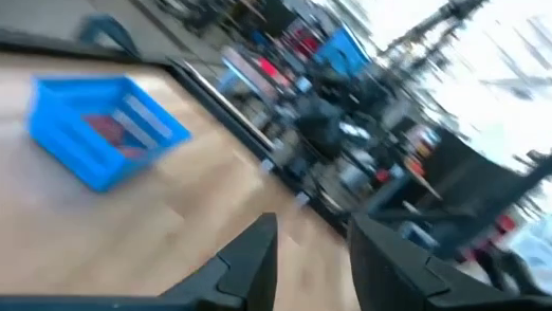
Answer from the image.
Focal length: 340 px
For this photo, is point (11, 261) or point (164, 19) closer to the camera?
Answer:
point (11, 261)
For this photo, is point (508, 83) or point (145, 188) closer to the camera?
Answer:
point (145, 188)
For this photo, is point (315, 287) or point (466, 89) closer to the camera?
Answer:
point (315, 287)
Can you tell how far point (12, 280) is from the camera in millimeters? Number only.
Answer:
224
